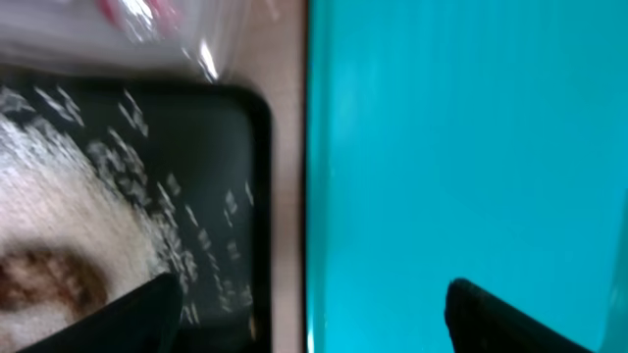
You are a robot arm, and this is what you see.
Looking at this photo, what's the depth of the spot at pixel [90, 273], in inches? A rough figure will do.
7 inches

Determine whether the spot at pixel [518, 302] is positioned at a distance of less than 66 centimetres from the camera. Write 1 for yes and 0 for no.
1

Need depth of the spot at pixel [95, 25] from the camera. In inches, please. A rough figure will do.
6 inches

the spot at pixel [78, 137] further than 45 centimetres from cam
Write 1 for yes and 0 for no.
0

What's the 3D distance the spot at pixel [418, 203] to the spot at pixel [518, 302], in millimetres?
137 millimetres

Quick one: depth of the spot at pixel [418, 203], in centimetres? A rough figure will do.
23 centimetres

